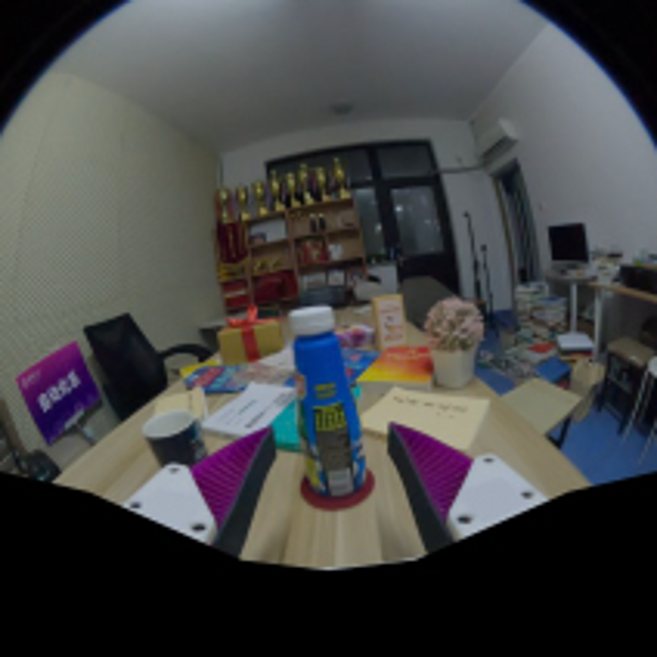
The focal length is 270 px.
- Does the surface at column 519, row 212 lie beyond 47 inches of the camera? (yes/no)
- yes
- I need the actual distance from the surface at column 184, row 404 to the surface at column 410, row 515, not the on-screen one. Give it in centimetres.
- about 53.7 centimetres
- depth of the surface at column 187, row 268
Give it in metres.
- about 2.531 metres
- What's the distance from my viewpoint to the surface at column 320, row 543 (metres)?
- about 0.205 metres
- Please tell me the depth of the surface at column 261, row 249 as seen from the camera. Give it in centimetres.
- about 327.4 centimetres
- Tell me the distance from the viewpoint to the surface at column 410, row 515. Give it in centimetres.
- about 22.2 centimetres
